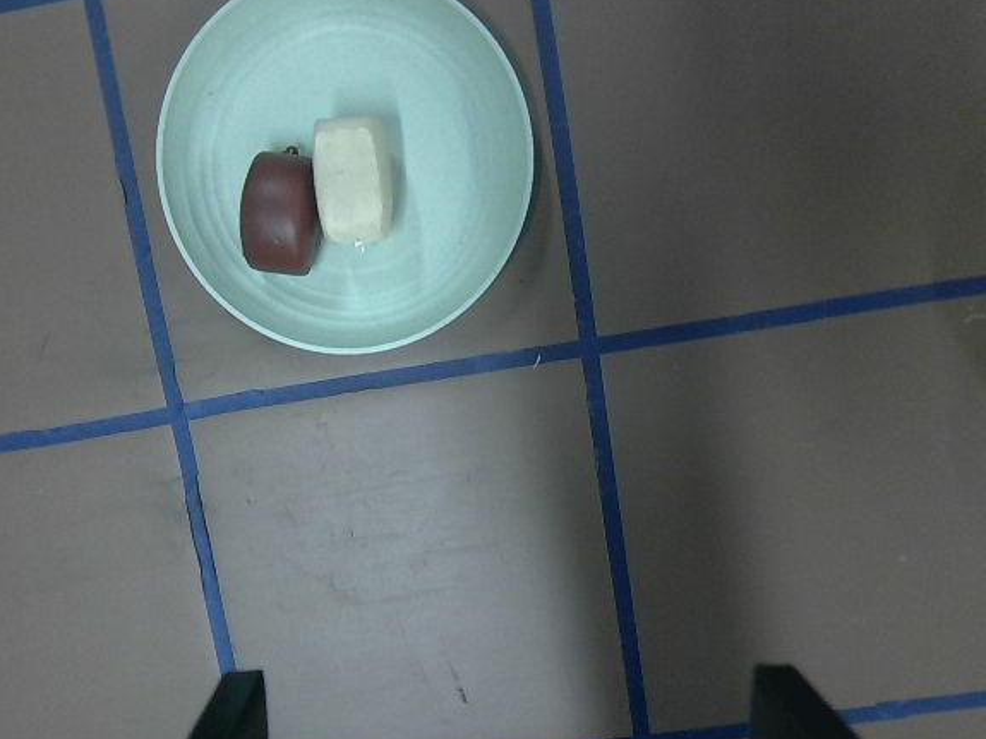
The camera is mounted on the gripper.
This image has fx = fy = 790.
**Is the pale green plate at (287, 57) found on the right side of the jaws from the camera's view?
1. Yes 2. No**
2. No

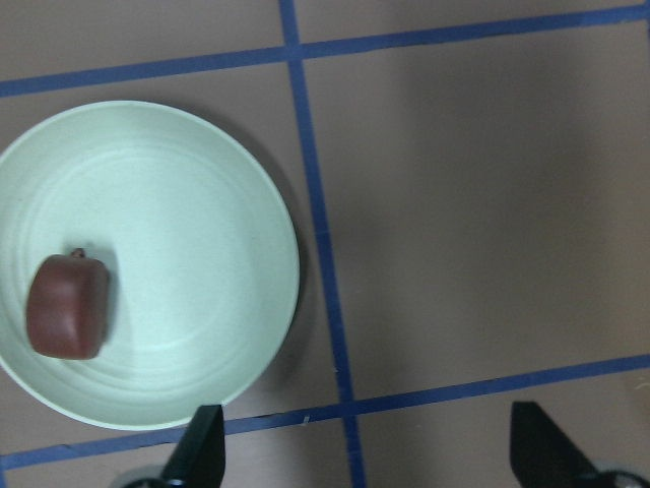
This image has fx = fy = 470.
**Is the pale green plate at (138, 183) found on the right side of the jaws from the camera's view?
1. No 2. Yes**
1. No

